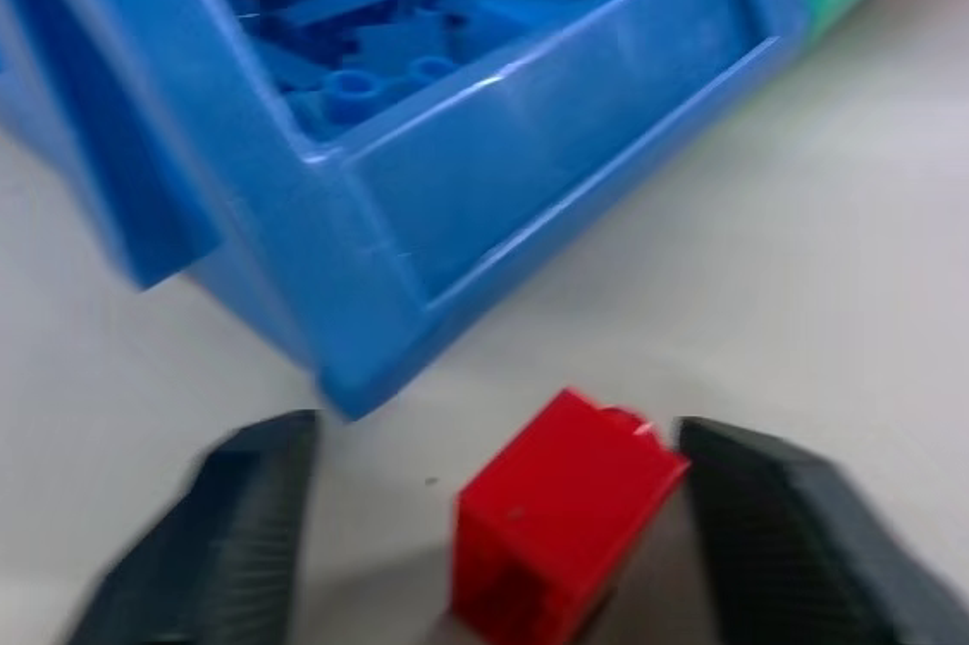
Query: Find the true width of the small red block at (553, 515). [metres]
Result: 0.019 metres
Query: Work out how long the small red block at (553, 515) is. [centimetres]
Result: 3.5 centimetres
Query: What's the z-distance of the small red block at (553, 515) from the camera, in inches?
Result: 3.0 inches
